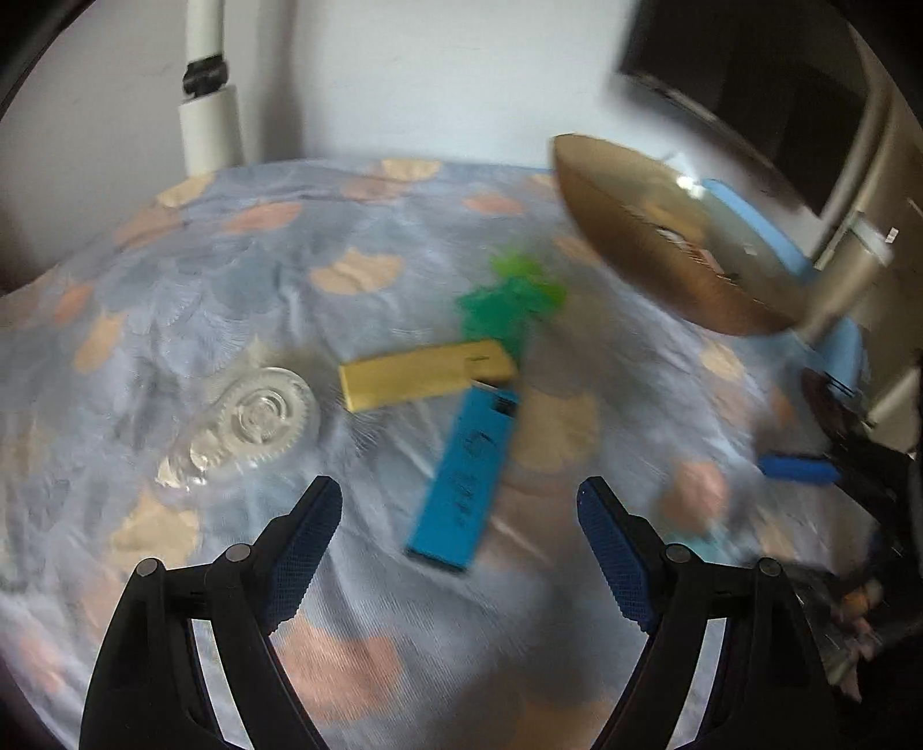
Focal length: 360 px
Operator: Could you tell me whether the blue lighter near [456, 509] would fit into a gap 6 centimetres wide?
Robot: yes
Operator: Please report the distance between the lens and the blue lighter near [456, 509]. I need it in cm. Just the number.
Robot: 13.0
